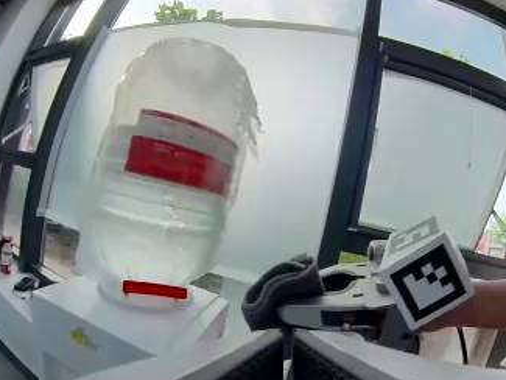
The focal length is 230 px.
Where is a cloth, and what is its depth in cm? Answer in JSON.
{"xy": [293, 277], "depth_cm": 23.0}
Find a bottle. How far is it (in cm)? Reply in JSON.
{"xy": [179, 136], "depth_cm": 32.5}
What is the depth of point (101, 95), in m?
1.111
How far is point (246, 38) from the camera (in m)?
1.014
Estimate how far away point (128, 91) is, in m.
0.308
